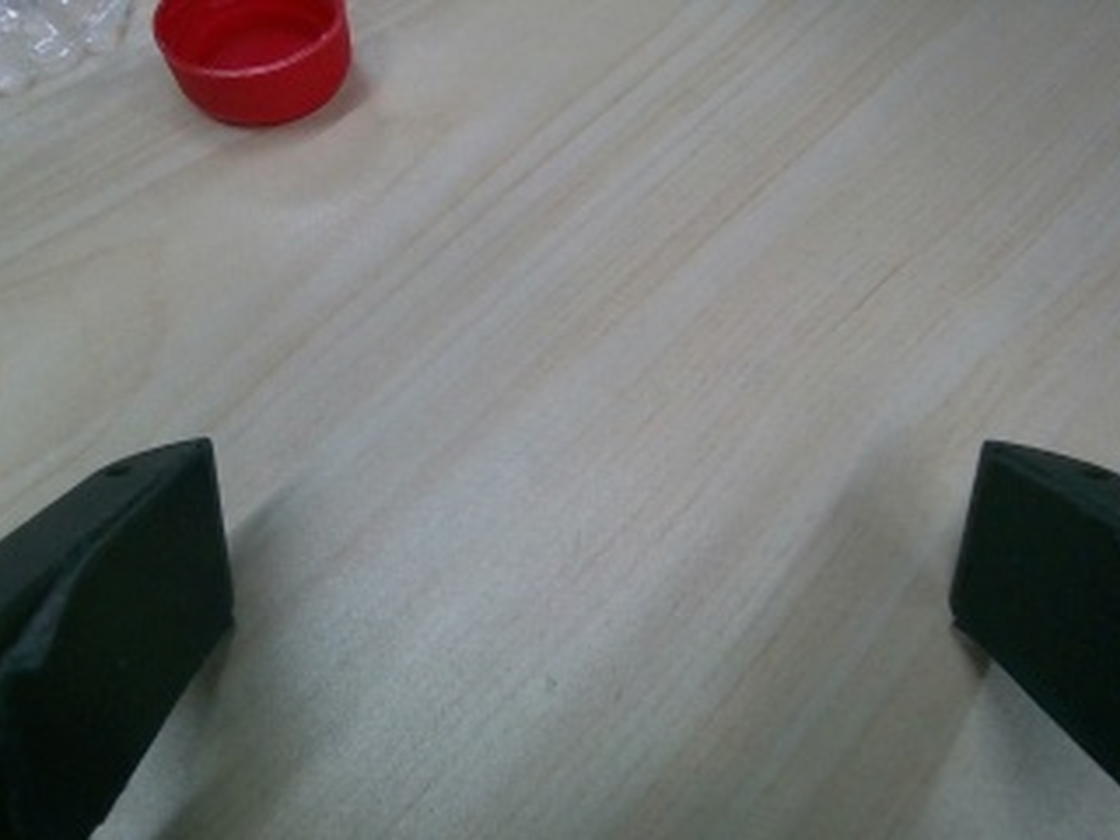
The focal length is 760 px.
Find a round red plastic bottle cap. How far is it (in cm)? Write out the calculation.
Location: (281, 78)
Endpoints: (169, 63), (348, 63)
Apparent span = 348 - 169 = 179 px
Actual span ≈ 2.9 cm
Depth = focal length * actual span / apparent span = 760 * 2.9 / 179 = 12.3 cm
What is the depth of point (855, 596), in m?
0.10
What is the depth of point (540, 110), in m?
0.14
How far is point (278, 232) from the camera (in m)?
0.12
